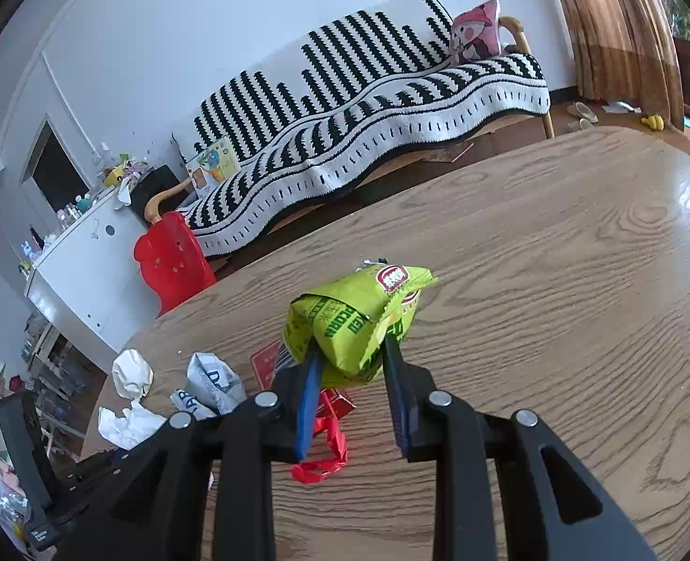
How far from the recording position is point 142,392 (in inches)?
13.06

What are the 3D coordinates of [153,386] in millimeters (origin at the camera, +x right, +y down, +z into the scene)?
(-292, 161, 344)

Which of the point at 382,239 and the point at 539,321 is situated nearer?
the point at 539,321

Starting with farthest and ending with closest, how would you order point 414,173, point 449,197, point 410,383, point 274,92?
point 414,173 > point 274,92 > point 449,197 > point 410,383

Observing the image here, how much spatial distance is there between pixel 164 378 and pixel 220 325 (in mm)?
129

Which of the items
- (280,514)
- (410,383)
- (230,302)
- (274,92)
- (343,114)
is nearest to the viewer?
(410,383)

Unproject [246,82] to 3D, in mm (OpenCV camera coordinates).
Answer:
(-514, -1008, 1144)

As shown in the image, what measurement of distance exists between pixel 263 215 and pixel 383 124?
0.497m

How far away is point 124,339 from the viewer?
1.137 m

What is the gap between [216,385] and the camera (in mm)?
205

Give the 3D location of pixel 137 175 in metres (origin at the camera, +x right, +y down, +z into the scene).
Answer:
(-1.205, -0.595, 1.251)

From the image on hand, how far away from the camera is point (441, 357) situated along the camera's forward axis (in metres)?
0.185

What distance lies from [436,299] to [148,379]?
1.370ft

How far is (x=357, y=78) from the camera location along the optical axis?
1.094 meters

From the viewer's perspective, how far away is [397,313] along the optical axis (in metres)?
0.132

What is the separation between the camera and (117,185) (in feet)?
4.219

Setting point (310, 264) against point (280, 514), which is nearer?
point (280, 514)

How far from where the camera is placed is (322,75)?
43.47 inches

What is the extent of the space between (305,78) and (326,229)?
1.163 metres

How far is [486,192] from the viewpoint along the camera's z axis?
0.928 ft

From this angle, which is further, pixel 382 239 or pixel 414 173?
pixel 414 173

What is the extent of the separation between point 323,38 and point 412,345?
1486mm

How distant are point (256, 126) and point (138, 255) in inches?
32.24
